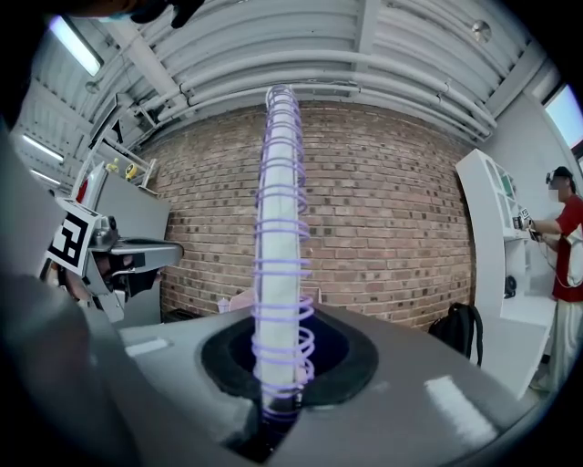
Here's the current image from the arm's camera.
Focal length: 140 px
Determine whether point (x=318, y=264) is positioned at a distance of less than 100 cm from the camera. yes
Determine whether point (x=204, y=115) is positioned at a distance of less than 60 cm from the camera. no
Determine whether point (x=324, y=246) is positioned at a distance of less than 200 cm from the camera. yes
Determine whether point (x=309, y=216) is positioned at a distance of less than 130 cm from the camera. yes
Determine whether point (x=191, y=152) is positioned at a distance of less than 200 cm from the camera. yes
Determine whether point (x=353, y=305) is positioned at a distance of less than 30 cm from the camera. no
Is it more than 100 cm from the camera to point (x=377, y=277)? no
